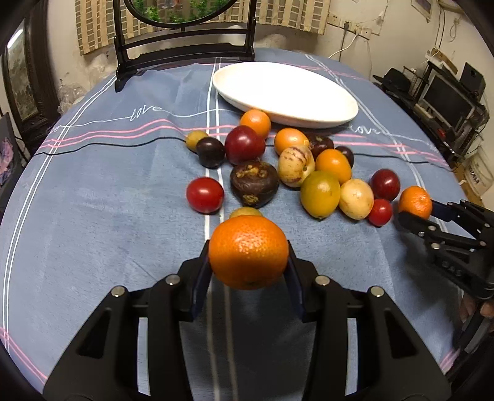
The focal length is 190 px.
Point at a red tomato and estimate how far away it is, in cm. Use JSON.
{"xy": [204, 195], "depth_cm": 14.8}
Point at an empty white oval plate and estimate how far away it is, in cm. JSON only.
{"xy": [286, 93], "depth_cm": 30.6}
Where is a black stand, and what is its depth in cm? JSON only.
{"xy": [185, 55], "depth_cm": 36.9}
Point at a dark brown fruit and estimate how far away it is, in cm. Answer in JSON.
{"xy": [254, 183], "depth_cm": 15.9}
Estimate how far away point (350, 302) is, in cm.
6.4
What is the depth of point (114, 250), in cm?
13.1
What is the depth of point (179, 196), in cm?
17.0
